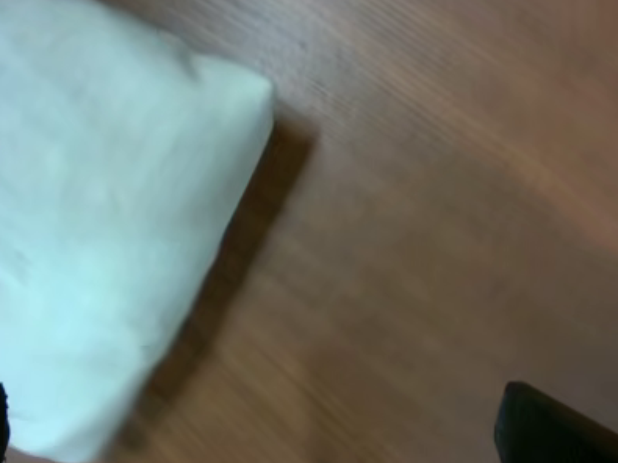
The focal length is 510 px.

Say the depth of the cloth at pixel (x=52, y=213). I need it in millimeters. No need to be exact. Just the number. 181
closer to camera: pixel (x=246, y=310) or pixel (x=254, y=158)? pixel (x=254, y=158)
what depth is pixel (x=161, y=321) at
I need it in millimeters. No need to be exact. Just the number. 201
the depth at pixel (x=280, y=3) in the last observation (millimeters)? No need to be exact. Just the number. 230
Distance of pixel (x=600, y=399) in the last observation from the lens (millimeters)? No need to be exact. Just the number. 218
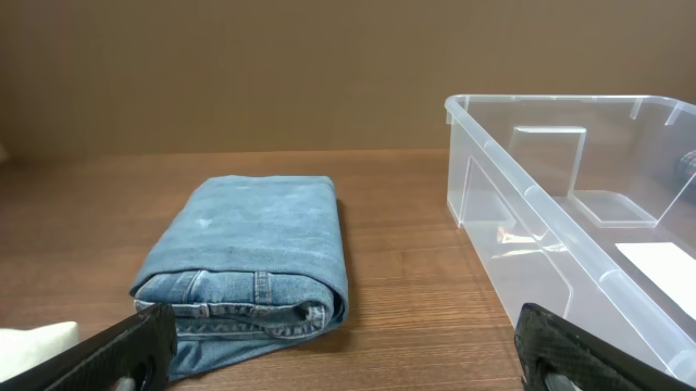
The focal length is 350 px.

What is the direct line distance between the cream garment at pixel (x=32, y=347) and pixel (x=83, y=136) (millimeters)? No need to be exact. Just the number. 491
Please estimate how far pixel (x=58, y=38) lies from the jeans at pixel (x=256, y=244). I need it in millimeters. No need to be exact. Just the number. 483
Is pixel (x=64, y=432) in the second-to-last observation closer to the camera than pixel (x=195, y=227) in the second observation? yes
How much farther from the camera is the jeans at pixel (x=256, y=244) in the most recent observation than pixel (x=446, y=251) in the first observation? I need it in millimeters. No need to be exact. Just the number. 91
